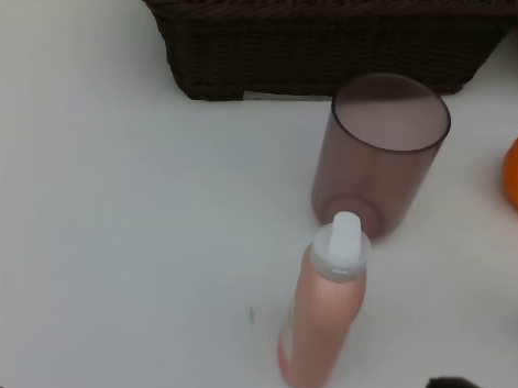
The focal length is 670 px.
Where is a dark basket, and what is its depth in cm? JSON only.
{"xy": [323, 37], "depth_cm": 47.7}
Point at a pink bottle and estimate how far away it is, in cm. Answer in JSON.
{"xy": [323, 314], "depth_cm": 33.5}
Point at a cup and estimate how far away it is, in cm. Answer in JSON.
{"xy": [384, 148], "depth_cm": 37.8}
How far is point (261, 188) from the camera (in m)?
0.491
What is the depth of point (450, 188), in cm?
49.9
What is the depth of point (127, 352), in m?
0.407
